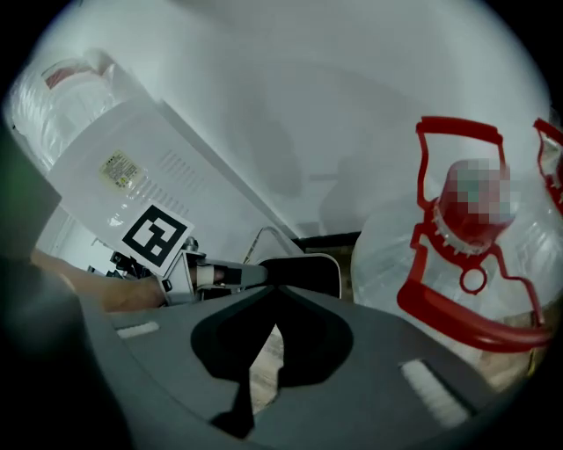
Next: the spot at [194, 177] or the spot at [316, 107], which is closer to the camera?
the spot at [316, 107]
Looking at this photo, what's the depth of the spot at [279, 177] (inches)? Round it.
13 in
what depth is the spot at [295, 202] at
(Unit: inches) Round it.
15 in
Estimate depth: the spot at [241, 216]. (Unit: inches) Round it.
14 in
When you look at this picture and think about how far things are from the camera, which would you say is nearer, the spot at [284, 196] or the spot at [359, 143]?
the spot at [359, 143]
The spot at [316, 107] is how far from the spot at [241, 216] (inches)? Round it.
12 in
